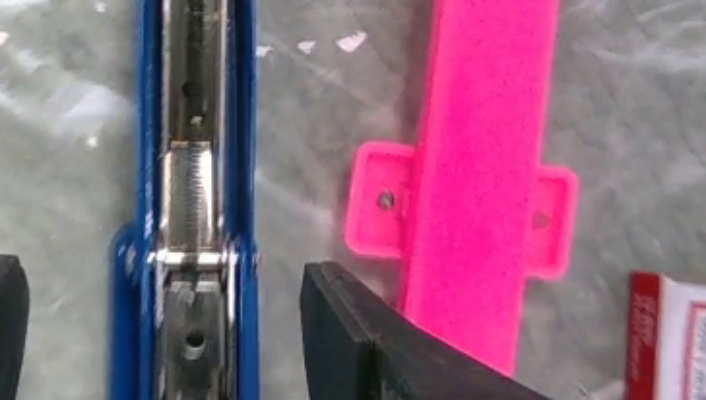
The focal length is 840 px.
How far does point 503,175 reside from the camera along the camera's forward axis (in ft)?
0.61

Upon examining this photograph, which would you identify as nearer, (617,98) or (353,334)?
(353,334)

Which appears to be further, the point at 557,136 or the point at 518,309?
the point at 557,136

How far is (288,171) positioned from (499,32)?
0.05m

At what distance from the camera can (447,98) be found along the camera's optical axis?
0.18 metres

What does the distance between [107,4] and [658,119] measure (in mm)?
134

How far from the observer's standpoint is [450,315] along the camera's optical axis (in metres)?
0.18

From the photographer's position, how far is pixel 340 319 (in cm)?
11.2

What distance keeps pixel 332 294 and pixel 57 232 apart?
85 millimetres

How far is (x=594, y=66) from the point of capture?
8.41 inches

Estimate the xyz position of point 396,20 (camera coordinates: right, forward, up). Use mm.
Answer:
(9, 201, 42)

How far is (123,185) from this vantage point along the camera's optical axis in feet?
0.60

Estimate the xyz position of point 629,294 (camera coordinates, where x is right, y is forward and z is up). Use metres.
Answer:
(0.064, 0.214, -0.022)

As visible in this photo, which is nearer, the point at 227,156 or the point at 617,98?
the point at 227,156

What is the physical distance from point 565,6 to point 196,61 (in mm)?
96

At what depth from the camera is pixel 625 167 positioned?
8.47 inches

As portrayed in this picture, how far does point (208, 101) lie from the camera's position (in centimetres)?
16.4

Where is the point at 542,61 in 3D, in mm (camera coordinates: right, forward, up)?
(39, 187, 29)

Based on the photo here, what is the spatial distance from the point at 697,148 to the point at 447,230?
0.07 meters

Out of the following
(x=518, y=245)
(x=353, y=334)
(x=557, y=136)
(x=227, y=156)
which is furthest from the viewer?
(x=557, y=136)

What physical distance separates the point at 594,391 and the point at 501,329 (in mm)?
39

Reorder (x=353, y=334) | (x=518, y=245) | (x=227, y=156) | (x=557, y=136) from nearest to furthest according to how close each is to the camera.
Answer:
(x=353, y=334), (x=227, y=156), (x=518, y=245), (x=557, y=136)

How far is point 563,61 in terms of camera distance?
212 millimetres
